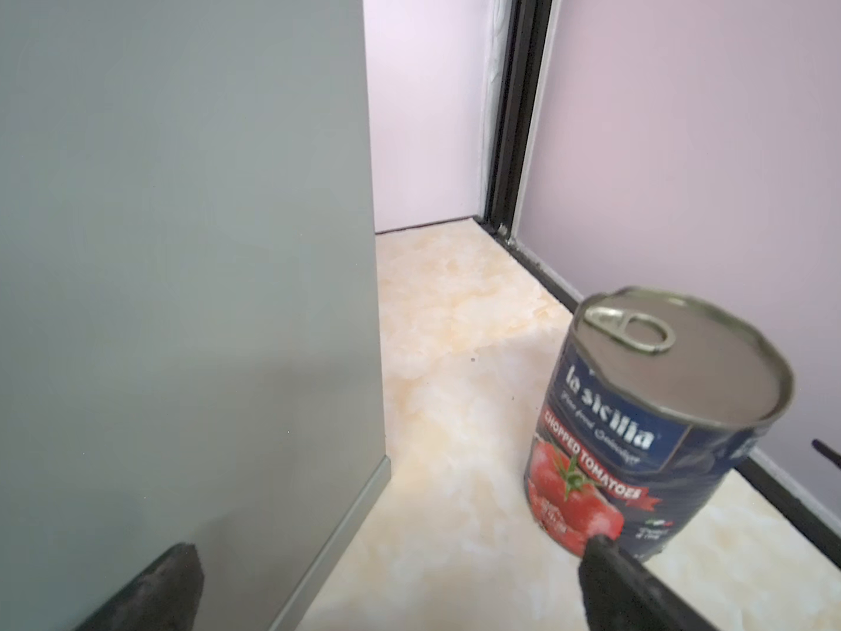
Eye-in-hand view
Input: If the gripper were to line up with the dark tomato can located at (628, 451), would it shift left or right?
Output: right
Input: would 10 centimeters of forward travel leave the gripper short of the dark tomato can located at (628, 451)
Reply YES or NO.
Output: NO
